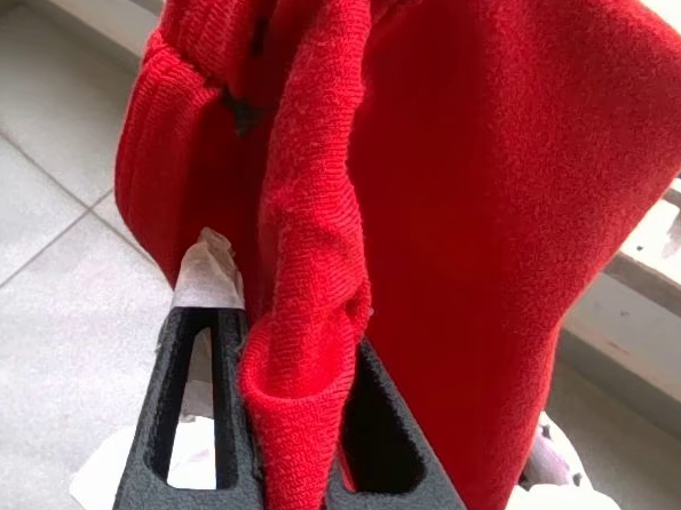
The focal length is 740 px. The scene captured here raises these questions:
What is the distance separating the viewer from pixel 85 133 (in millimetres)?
1300

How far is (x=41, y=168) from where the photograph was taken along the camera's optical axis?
1.27 m

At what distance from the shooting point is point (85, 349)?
1055 millimetres

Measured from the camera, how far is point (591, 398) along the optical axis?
95.4 centimetres

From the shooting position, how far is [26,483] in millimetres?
945

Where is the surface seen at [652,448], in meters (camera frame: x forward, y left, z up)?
(0.919, -0.348, -0.222)

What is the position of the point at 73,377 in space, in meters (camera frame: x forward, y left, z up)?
(1.031, 0.388, -0.179)

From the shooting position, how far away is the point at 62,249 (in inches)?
45.79

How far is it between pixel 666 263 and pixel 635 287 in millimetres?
50

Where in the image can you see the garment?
[487, 104]

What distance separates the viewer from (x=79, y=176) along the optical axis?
1.25 meters

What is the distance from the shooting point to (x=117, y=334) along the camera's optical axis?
1.06 meters
